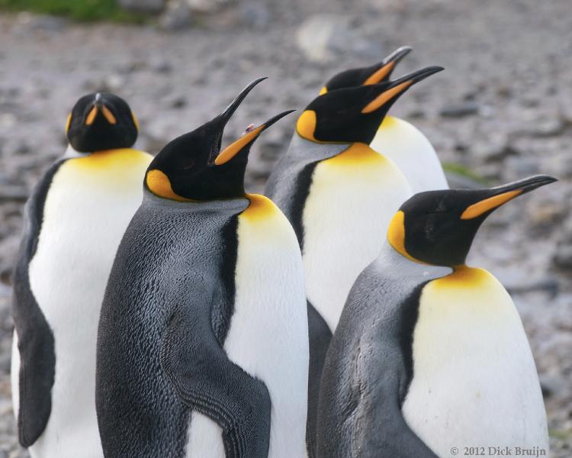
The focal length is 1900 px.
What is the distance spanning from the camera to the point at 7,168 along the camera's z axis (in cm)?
1403

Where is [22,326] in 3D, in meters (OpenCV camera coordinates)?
(-0.91, 0.34, 6.59)

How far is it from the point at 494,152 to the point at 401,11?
51.2 feet

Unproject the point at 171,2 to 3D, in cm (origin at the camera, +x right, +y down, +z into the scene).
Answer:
(-165, -326, 2747)

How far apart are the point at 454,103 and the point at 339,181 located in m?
11.2

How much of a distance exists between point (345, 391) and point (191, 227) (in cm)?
62

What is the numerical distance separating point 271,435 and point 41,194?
1.91 meters

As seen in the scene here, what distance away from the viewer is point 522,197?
1291 cm

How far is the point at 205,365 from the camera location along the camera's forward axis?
194 inches

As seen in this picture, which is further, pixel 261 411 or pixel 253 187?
pixel 253 187

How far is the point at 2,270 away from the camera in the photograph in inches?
421

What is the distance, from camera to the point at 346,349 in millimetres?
5266

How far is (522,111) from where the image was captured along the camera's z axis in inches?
687

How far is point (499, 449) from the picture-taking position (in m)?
5.18

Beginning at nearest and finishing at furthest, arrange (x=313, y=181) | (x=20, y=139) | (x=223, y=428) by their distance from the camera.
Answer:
(x=223, y=428), (x=313, y=181), (x=20, y=139)

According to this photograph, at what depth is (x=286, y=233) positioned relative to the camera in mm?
5441

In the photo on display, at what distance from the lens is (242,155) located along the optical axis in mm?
5219

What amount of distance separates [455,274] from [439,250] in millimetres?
83

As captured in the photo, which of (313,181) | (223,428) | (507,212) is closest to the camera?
(223,428)

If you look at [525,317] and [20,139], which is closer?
[525,317]

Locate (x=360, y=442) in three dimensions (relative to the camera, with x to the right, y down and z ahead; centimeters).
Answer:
(20, 57, 509)

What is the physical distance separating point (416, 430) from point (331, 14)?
79.9 feet

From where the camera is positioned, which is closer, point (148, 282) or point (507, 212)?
point (148, 282)
